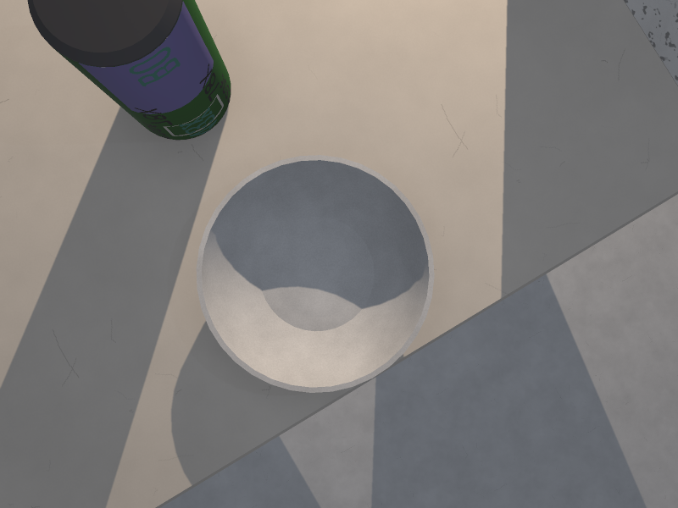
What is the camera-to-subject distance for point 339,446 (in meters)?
1.112

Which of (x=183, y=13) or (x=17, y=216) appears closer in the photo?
(x=183, y=13)

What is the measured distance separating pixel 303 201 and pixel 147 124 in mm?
103

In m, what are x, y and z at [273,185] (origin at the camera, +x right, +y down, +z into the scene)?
(-0.039, -0.041, 0.315)

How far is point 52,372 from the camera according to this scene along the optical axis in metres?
0.330

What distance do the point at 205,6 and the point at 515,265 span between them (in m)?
0.265

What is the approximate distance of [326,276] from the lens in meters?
0.333

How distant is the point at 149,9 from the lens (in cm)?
22.0

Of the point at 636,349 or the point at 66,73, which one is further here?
the point at 636,349

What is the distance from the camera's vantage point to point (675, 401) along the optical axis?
3.720ft

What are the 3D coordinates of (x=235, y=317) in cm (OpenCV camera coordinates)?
(-6.2, 3.8, 31.4)

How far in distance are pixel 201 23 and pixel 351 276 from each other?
16.7cm

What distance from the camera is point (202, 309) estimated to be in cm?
29.7

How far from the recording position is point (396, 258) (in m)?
0.324

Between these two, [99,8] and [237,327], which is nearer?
[99,8]

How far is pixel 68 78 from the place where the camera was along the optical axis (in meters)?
0.341

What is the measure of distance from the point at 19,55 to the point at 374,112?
234 mm
